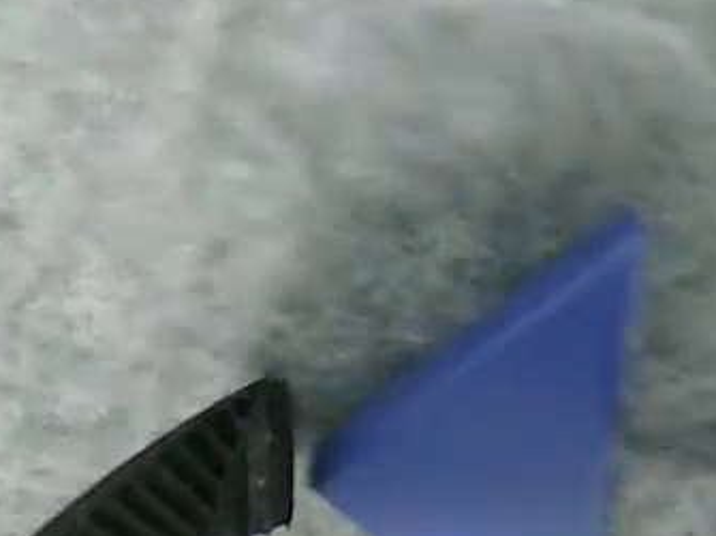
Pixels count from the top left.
Measured from the camera, the dark blue triangle at pixel 511,438 is 4 in away.
Relative to the camera, the spot at pixel 631,210 sits at a depth of 4 in.
The camera is separated from the spot at pixel 405,270 by 4 in.
The depth of the spot at pixel 90,178 is 4 in.
Measured from the camera, the spot at pixel 135,351 is 5 in away.
The spot at pixel 520,75 and the spot at pixel 310,470 differ in depth, and the closer of them is the spot at pixel 520,75.
